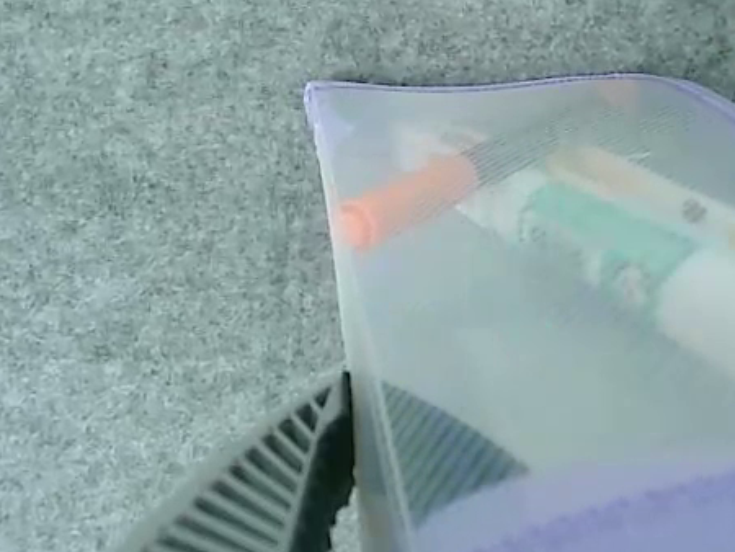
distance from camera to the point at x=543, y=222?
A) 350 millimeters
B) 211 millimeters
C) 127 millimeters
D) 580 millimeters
B

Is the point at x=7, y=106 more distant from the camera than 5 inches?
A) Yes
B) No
A

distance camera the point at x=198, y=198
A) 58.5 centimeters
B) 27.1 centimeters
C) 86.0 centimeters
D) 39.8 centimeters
B

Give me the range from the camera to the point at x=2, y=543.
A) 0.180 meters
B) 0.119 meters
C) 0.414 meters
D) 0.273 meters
D

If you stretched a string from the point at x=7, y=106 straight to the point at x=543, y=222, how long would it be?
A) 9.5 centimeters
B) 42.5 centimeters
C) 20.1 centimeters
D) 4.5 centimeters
C

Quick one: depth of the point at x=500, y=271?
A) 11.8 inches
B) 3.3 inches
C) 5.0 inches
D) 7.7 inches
D

